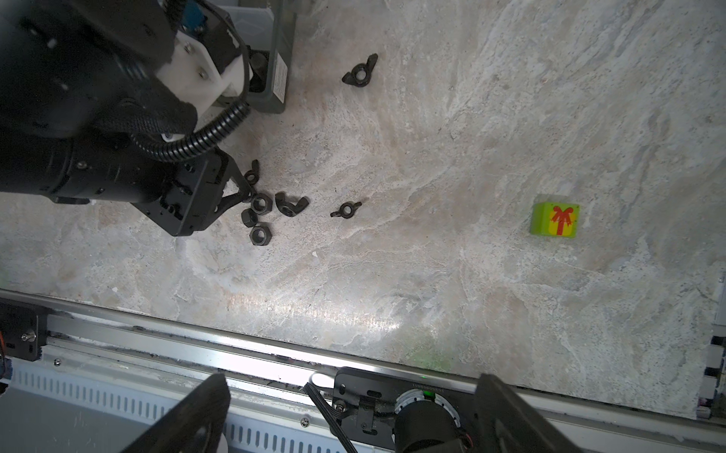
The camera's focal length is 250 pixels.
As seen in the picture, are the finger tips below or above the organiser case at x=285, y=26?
Below

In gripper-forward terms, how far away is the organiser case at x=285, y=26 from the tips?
Roughly 10 inches

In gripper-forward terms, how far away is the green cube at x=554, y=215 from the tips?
Roughly 6 inches

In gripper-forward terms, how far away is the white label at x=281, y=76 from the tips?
Roughly 10 inches

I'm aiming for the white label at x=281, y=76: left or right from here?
Left

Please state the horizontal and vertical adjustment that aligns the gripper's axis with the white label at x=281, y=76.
Left: 3 inches and up: 4 inches

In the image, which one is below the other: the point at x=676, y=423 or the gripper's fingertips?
The point at x=676, y=423

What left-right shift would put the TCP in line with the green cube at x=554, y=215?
Right: 7 inches

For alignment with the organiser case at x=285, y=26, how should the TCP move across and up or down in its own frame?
Left: 3 inches and up: 6 inches

